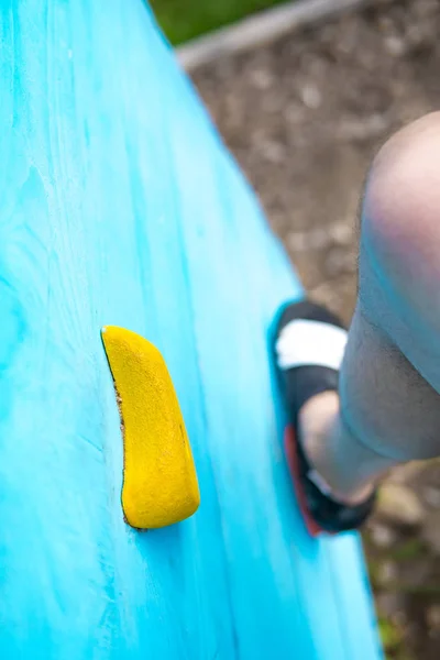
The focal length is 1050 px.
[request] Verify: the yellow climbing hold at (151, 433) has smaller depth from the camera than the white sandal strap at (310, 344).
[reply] yes
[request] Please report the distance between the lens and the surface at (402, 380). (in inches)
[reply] 31.9 in
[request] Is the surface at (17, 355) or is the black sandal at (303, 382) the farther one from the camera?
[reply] the black sandal at (303, 382)
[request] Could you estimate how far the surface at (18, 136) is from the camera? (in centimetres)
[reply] 72.4 cm
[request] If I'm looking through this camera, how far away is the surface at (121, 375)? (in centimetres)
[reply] 74.5 cm
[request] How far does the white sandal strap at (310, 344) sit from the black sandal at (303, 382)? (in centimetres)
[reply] 5.0 cm
